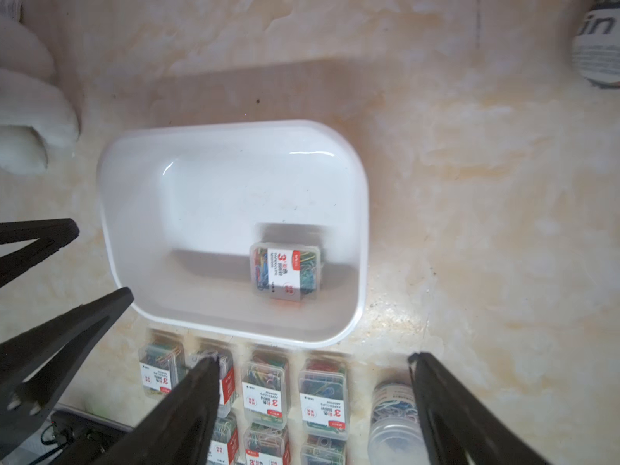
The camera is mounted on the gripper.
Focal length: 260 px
The distance from the camera to the spot at (229, 193) is 278 mm.
Of the spot at (178, 84) and the spot at (527, 362), the one nearer the lens is the spot at (527, 362).
Looking through the camera, the spot at (320, 450) is about 305 mm away.
The z-distance from the camera to the spot at (496, 186) is 211 mm.
Measured point to point, the spot at (527, 362) and the spot at (229, 193) are 320 mm apart.
The camera depth at the spot at (543, 204) is 205 mm.
The photo places the spot at (147, 284) at a depth of 268 mm.
